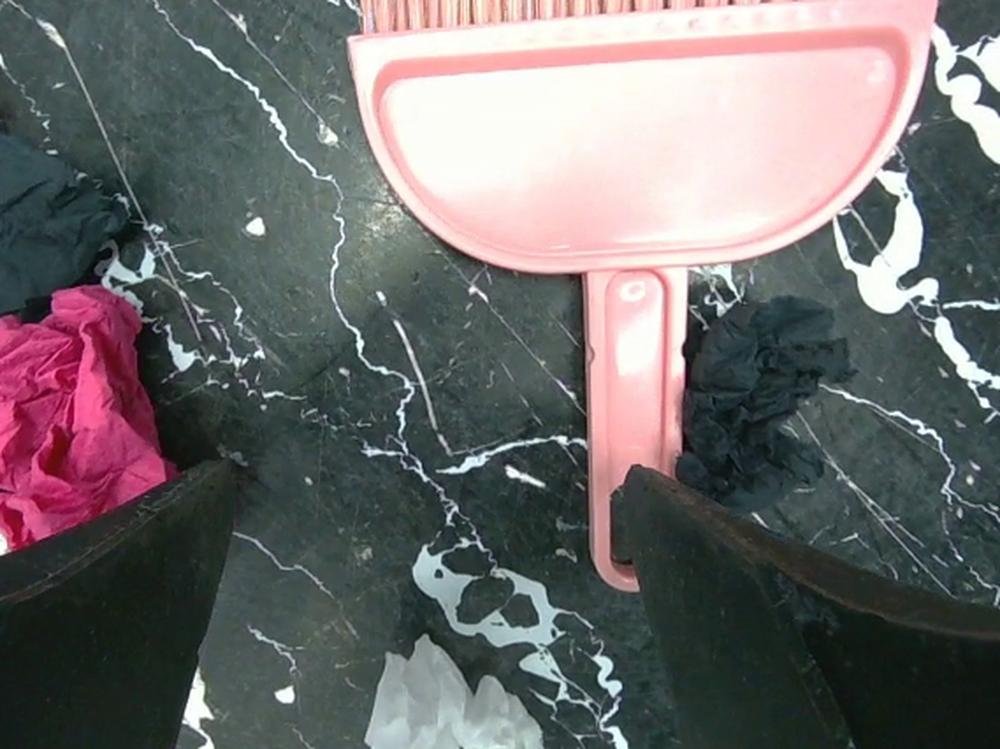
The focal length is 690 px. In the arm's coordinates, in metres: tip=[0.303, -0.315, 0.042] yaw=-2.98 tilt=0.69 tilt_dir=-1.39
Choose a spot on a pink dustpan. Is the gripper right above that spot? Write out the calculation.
Pink dustpan: pixel (631, 148)
Going straight down, the gripper lands at: (431, 453)
Gap right in the picture ≈ 0.044 m
Gap up in the picture ≈ 0.072 m
Picture right, in the arm's axes = (cos(yaw), sin(yaw)) = (cos(-2.98), sin(-2.98)) = (-0.987, -0.161)
Picture up, in the arm's axes = (-sin(yaw), cos(yaw)) = (0.161, -0.987)
Move = gap right · picture right + gap up · picture up = 0.044 · (-0.987, -0.161) + 0.072 · (0.161, -0.987) = (-0.032, -0.078) m
Target = tip + move = (0.303, -0.315) + (-0.032, -0.078) = (0.271, -0.393) m
Length of the move = √((-0.032)² + (-0.078)²) = 0.084 m
Lined up (within 0.02 m)? 0.084 ≥ 0.02, so no
